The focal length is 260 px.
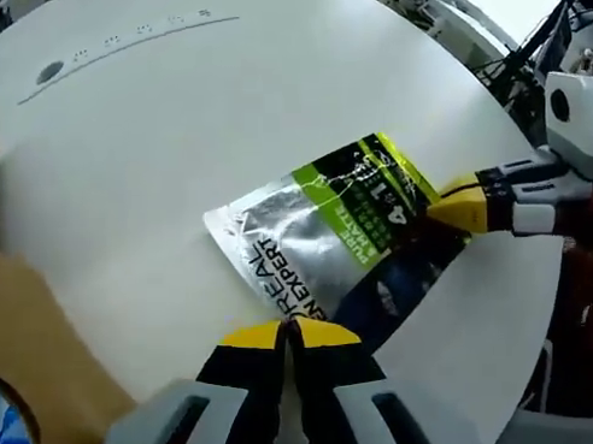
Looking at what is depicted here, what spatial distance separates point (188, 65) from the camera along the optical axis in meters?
0.188

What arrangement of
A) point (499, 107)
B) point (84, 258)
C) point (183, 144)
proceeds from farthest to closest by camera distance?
point (499, 107) > point (183, 144) > point (84, 258)

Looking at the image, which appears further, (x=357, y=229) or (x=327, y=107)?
(x=327, y=107)

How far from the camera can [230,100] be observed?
0.596 feet

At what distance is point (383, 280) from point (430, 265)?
0.146 feet

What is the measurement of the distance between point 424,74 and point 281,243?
0.339 metres

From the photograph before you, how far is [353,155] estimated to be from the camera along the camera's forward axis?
0.602 ft

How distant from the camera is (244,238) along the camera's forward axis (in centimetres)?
14.2

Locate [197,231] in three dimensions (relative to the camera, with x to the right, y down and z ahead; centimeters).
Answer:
(-5.7, 0.6, 13.9)

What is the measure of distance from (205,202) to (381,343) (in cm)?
13.8

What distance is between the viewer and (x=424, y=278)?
0.160 m

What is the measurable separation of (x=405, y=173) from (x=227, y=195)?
13.7 cm

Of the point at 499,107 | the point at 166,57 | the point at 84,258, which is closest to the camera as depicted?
the point at 84,258

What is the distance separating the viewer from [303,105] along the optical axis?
7.78 inches

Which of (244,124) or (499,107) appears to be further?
(499,107)

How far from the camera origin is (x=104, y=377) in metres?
0.090

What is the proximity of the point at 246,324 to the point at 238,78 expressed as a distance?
0.193m

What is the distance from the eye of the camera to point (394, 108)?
0.230 metres

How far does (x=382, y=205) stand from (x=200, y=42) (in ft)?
0.791

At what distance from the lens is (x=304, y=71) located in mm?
219

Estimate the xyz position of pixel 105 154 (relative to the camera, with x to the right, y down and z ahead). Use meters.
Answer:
(-0.135, -0.046, 0.138)

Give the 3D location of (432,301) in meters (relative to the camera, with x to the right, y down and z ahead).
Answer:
(0.097, 0.058, 0.159)

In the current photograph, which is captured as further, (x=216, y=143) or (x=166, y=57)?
(x=166, y=57)
